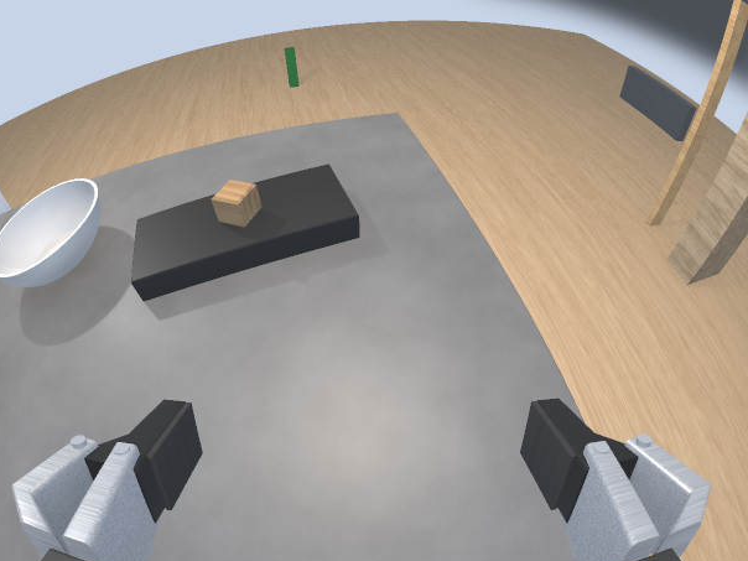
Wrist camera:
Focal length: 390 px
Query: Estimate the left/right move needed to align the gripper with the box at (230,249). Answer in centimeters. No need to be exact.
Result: 8 cm to the left
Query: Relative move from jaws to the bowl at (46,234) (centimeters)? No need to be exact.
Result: 29 cm to the left / 5 cm up / 19 cm forward
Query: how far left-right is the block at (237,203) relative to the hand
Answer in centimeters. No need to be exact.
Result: 8 cm to the left
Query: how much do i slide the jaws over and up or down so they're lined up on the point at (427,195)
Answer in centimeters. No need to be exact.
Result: 5 cm to the right / 7 cm up
